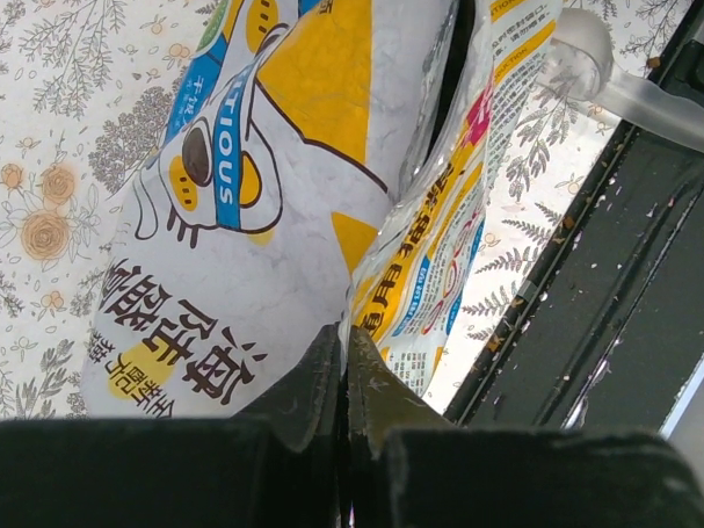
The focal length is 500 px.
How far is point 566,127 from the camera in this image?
0.378m

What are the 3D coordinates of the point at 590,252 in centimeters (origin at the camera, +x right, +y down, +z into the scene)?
(17.8, -0.9, 37.0)

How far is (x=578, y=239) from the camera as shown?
1.217ft

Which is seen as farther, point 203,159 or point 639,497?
point 203,159

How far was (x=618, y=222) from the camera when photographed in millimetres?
370

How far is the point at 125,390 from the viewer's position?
0.605 ft

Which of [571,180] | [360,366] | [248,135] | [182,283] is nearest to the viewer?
[360,366]

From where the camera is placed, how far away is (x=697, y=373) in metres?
0.357

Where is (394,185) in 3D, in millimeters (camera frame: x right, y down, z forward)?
(12, -23, 143)

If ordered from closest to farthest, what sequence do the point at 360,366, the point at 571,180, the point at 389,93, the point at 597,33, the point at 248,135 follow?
the point at 360,366 → the point at 389,93 → the point at 248,135 → the point at 597,33 → the point at 571,180

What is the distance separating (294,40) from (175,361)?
0.118m

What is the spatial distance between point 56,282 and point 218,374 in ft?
0.932

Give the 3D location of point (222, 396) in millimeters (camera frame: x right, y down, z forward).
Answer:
(-45, 46, 172)

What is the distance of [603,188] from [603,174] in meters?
0.011

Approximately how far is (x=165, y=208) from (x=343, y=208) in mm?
90

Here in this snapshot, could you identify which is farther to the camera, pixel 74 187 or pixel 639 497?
pixel 74 187

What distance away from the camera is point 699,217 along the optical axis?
1.197 ft

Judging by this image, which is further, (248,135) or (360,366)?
(248,135)

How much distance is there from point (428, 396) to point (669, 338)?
18.0 cm

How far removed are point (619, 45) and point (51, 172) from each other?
0.454 metres

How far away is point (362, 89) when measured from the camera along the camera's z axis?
14.2 centimetres

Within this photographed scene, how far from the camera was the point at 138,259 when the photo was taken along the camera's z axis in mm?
205

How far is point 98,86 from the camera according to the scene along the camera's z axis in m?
0.398
